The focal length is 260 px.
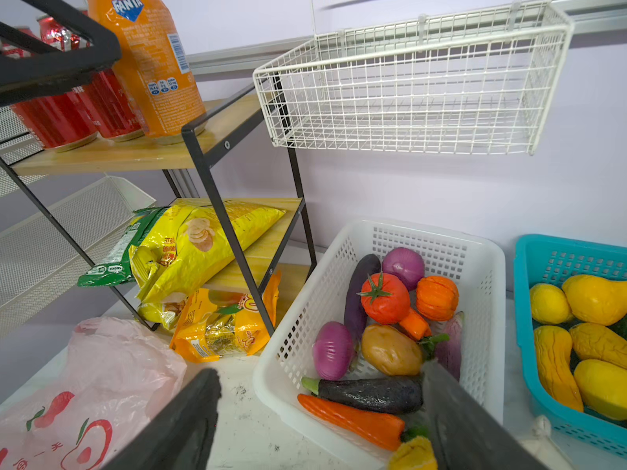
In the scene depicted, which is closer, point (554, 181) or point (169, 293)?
point (169, 293)

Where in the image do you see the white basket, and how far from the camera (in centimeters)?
(471, 261), 44.3 centimeters

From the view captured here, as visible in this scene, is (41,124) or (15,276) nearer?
(41,124)

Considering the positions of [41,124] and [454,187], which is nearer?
[41,124]

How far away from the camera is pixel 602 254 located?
0.377 metres

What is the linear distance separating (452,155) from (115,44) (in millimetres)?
416

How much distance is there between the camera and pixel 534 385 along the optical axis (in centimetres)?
27.3

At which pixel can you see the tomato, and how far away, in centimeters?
(385,299), 39.6 centimeters

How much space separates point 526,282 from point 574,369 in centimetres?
12.3

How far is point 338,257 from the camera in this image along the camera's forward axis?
48.3cm

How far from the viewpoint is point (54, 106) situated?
30.3cm

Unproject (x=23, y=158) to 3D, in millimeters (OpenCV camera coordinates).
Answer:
(-361, -89, 330)

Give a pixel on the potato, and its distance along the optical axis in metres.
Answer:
[391,350], 0.373 metres

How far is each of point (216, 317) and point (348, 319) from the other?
0.219 metres

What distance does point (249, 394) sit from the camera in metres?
0.423

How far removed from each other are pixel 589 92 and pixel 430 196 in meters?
0.217

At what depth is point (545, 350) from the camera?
13.78 inches

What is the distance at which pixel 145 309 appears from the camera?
1.664 feet

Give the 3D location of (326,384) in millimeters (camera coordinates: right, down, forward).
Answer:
(18, 197, 379)

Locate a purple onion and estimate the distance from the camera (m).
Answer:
(332,350), 0.373 m
